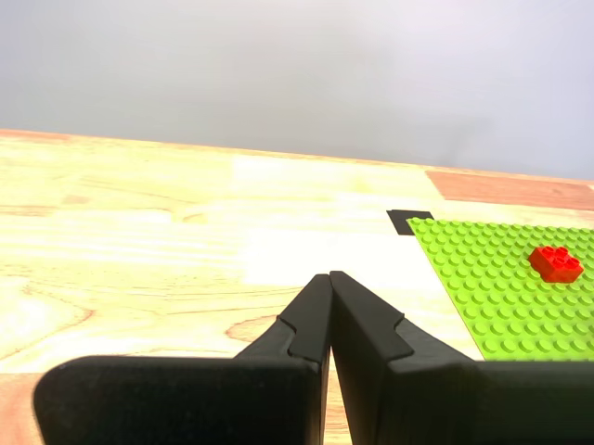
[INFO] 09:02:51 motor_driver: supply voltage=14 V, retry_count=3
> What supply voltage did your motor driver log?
14 V
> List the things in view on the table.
Green studded baseplate, red brick, black patch, black gripper
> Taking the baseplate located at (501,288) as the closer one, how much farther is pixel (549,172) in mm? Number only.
854
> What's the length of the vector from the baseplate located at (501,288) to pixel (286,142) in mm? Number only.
787
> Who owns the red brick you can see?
I can't tell from the photo who owns it.
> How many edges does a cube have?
12 edges
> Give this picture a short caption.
Gripper over a wooden table with toy bricks
